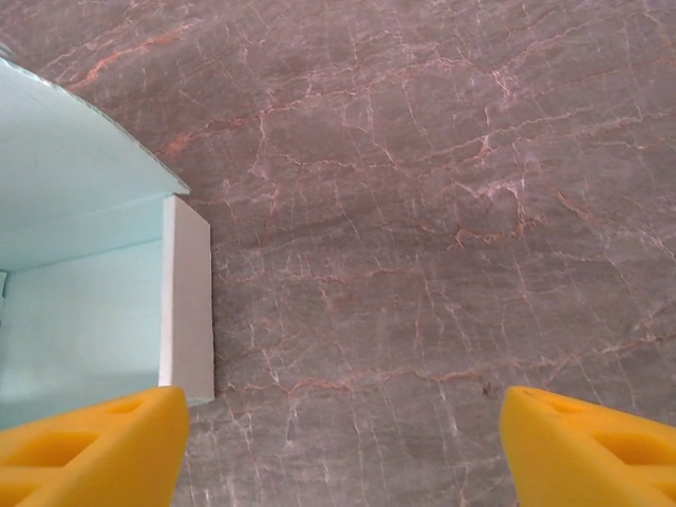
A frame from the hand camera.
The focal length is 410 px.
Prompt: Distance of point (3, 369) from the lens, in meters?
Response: 0.247 m.

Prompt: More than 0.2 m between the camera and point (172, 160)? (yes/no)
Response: Yes.

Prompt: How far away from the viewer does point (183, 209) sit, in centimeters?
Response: 21.7 cm.

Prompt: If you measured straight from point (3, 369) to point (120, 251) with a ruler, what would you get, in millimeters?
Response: 97 mm.

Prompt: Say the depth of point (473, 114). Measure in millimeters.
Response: 235 mm.

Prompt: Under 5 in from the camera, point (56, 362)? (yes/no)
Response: No.

